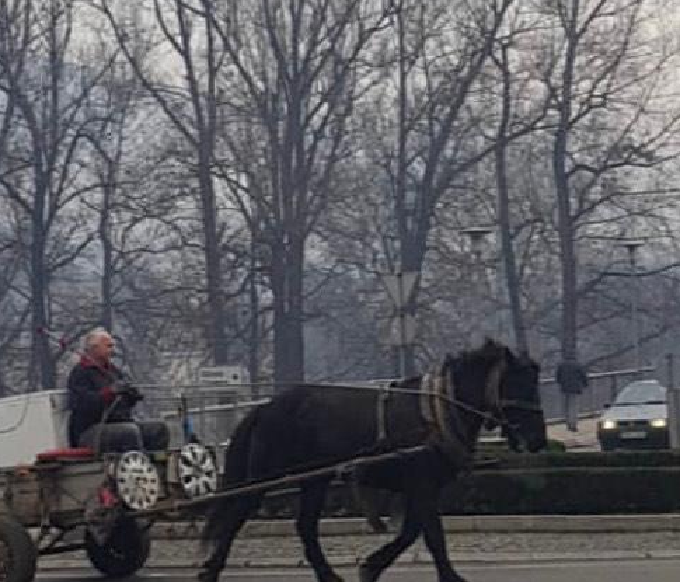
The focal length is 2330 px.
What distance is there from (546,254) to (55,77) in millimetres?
15569

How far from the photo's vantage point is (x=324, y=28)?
59.1 m

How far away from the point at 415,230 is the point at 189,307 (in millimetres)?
7353

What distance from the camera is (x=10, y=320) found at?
60.9m

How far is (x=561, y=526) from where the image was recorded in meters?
22.7

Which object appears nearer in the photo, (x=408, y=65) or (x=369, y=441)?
(x=369, y=441)

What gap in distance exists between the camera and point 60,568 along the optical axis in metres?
21.4

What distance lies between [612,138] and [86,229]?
14.5 meters

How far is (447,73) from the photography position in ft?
201

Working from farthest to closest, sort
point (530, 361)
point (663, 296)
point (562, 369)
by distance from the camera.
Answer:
point (663, 296), point (562, 369), point (530, 361)

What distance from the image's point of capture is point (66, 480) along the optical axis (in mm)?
18422

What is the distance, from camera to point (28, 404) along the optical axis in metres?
20.1

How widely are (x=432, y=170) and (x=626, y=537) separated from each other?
4066 cm

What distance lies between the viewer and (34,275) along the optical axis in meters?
59.9

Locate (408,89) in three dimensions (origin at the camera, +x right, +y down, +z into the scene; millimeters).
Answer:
(1824, -5357, 61811)

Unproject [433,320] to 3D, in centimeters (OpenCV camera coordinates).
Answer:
(263, 82, 6507)

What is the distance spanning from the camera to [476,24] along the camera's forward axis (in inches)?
2415

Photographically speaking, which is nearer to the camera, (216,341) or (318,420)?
(318,420)

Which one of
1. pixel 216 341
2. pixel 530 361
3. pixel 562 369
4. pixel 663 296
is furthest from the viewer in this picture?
pixel 663 296

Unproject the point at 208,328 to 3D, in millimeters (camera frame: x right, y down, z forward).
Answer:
(-3323, 956, 59047)

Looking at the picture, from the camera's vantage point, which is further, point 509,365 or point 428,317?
point 428,317

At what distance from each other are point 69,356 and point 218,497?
144ft

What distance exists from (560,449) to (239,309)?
3429cm
